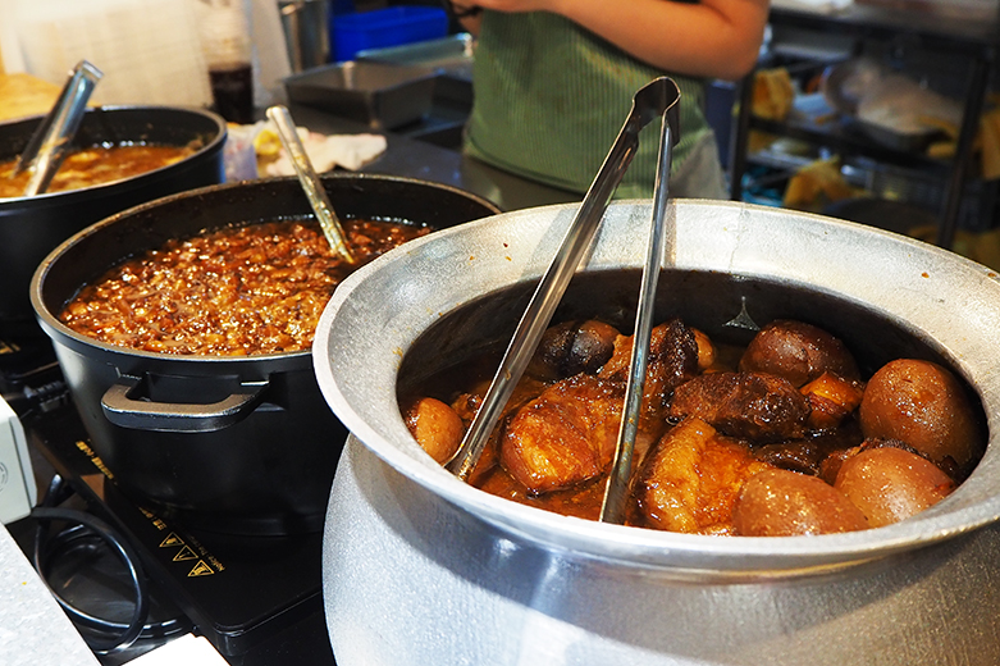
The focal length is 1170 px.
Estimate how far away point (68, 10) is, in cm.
174.6
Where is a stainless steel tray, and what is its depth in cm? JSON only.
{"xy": [366, 91], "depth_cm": 167.7}
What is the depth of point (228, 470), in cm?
71.3
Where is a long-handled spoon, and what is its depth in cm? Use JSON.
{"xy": [310, 181], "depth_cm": 97.9}
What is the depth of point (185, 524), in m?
0.771
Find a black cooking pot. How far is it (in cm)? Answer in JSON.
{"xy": [215, 401], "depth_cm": 68.9}
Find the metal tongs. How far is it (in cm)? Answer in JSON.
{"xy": [561, 277], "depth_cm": 65.8}
